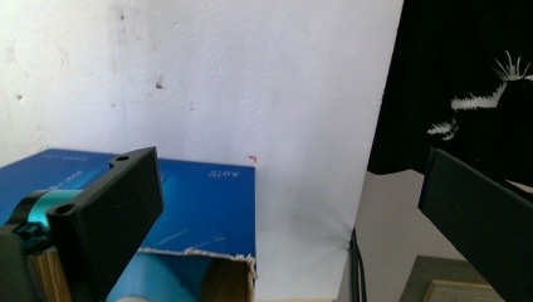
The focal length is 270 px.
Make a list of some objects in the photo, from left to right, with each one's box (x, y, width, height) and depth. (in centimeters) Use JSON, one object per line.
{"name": "blue cardboard box", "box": [0, 150, 255, 152], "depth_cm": 18.8}
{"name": "light blue cylinder", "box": [107, 253, 103, 49], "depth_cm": 18.0}
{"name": "black printed cloth", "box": [368, 0, 165, 186], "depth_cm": 35.4}

